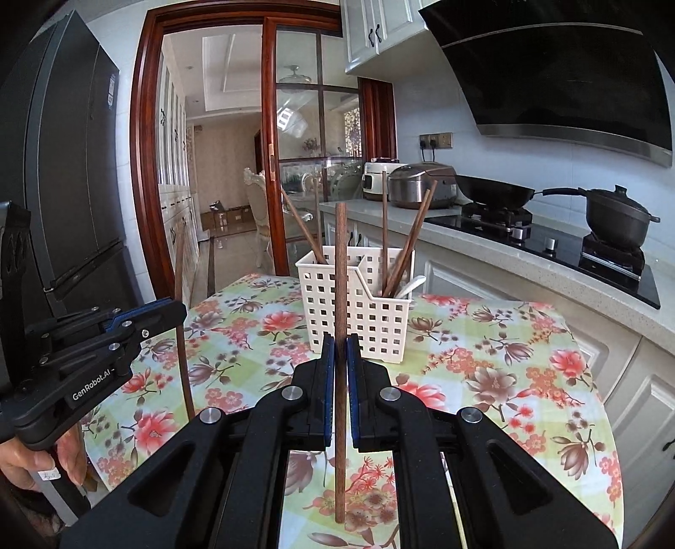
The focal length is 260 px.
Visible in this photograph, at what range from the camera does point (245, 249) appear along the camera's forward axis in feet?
12.18

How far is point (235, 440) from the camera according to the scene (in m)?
0.06

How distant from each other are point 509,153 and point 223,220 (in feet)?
18.13

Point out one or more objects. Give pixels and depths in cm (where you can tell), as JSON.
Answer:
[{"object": "white perforated utensil basket", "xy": [359, 304], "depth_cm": 33.9}, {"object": "black fridge", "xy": [63, 190]}]

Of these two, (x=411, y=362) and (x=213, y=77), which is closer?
(x=411, y=362)

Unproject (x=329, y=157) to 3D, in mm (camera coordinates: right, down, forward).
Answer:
(-65, -794, 1574)

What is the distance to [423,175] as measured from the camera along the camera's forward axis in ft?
3.39

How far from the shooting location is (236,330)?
1.515 ft

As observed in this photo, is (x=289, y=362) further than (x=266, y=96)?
No

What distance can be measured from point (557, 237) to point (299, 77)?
1.62 meters

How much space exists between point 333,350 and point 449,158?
144.2 centimetres

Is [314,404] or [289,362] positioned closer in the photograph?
[314,404]

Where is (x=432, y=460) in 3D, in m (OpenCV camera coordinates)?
(0.023, 0.045, 0.050)

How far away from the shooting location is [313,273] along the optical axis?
335 millimetres

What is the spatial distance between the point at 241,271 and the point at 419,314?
268.0 centimetres

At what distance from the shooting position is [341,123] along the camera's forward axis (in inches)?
59.98

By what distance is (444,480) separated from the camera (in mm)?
44

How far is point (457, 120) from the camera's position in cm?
109.1
